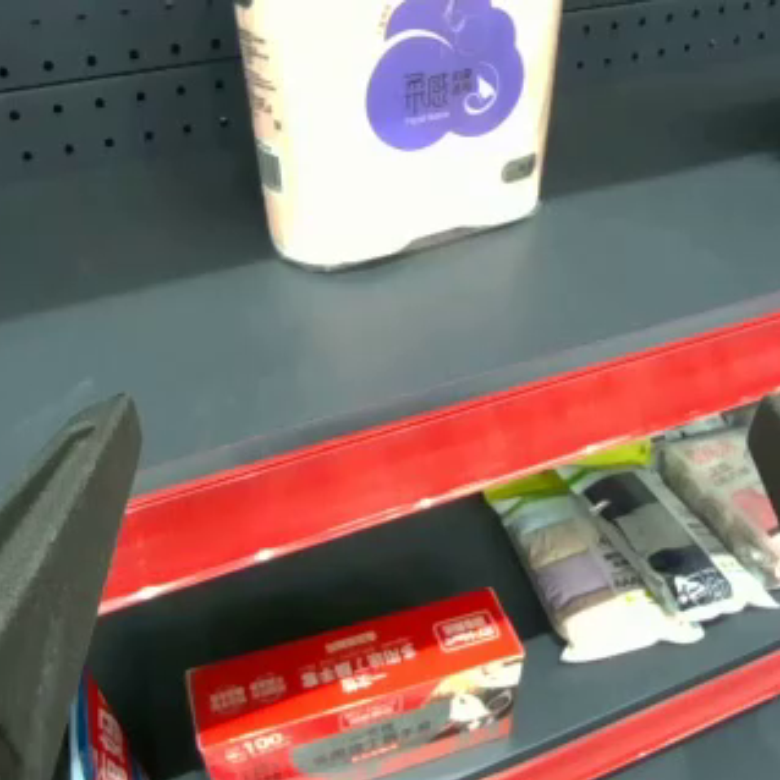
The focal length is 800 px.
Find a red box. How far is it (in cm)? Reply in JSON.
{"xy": [328, 710], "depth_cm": 56.0}
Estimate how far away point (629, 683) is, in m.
0.706
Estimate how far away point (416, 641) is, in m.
0.598
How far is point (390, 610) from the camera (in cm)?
78.1
